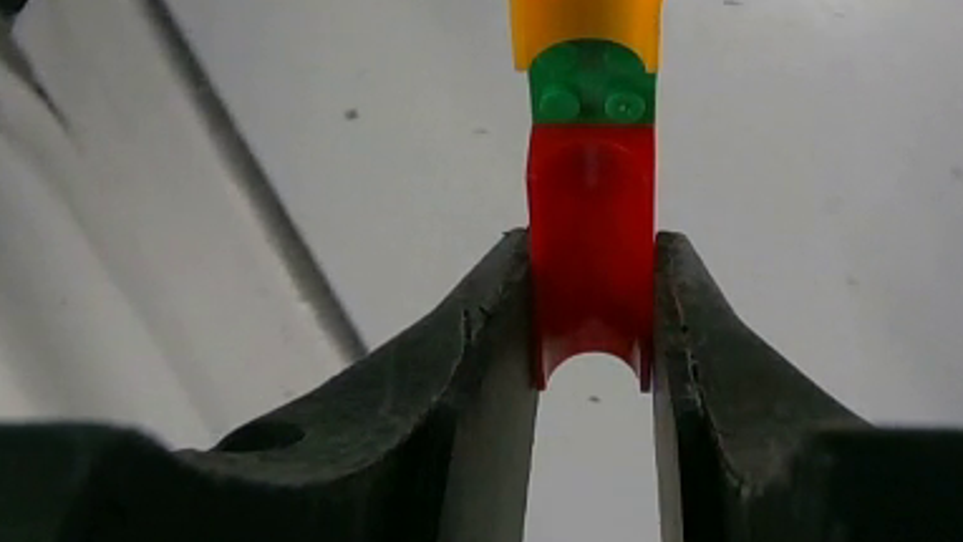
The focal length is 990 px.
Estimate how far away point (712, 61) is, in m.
0.290
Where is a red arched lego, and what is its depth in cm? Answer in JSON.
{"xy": [593, 172], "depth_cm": 11.6}
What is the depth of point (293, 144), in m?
0.395
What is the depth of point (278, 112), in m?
0.396
